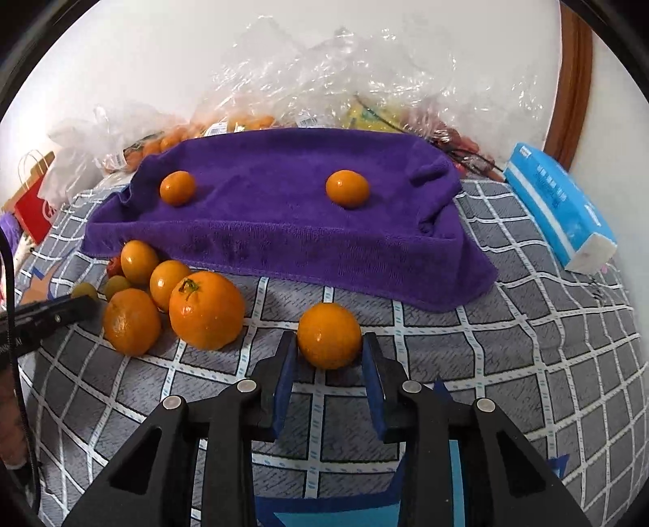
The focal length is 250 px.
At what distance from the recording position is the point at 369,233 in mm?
137

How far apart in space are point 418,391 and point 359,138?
0.282 meters

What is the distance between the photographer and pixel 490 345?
0.118 metres

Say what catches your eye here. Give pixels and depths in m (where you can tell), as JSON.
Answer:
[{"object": "purple towel", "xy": [276, 227], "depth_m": 0.141}, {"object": "small orange", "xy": [329, 345], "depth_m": 0.105}, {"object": "red paper bag", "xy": [34, 211]}, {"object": "blue tissue pack", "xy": [559, 211]}]

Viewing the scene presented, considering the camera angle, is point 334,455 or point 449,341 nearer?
point 334,455

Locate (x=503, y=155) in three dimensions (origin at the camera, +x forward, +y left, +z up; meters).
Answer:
(0.319, -0.303, 0.210)

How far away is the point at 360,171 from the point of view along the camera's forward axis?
0.844 feet

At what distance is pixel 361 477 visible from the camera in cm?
8.5

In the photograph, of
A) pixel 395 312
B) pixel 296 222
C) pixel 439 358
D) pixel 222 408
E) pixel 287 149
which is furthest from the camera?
pixel 287 149

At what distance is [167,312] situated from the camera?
0.449 ft

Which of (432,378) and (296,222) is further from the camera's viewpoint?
(296,222)

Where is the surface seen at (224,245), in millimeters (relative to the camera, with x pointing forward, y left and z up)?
(151, 68, 20)

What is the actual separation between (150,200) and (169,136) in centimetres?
22.8

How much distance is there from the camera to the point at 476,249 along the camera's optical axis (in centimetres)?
16.3

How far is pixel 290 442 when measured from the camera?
9.7cm

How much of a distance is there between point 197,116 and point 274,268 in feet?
1.338

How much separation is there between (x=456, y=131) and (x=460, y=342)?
0.314 m

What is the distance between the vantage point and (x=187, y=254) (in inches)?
6.29
